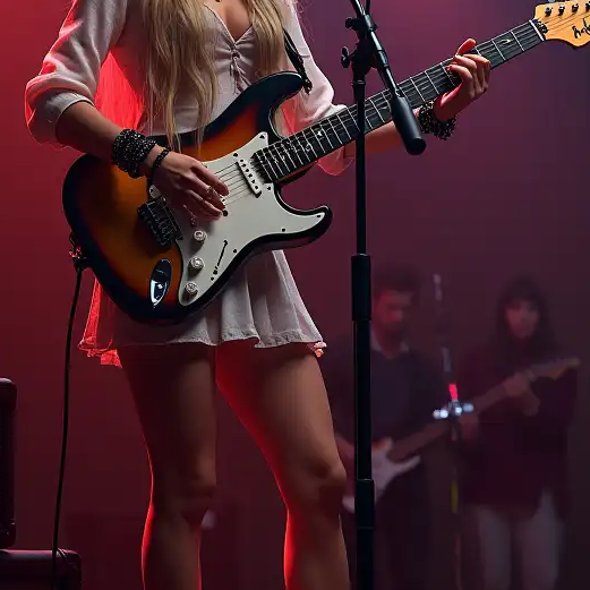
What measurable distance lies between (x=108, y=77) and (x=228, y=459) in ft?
11.8

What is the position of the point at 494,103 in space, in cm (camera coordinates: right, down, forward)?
(82, -79, 640)

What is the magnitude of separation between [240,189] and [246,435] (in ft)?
12.3

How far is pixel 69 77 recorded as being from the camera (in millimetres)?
2598

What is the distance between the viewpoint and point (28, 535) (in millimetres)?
6050

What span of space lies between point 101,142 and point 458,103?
605 millimetres

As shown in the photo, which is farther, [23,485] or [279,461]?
[23,485]

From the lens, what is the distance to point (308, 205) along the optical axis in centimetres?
612

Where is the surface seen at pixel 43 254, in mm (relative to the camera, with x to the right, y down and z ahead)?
(-1021, -166, 6237)

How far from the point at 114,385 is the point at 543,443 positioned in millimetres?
1808

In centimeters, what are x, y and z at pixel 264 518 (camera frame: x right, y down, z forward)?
(-12, 90, 626)

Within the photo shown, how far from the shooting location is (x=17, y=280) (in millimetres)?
6224

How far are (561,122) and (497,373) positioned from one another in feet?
4.41

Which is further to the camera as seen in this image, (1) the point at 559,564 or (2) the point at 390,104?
(1) the point at 559,564

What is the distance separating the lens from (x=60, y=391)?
6.17m

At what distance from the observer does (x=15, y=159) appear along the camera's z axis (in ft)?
20.3

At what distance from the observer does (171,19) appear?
2.62 m

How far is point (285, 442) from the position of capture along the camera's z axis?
260 cm

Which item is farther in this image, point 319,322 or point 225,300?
point 319,322

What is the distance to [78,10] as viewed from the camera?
2641 mm

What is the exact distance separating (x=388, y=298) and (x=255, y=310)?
2830 mm
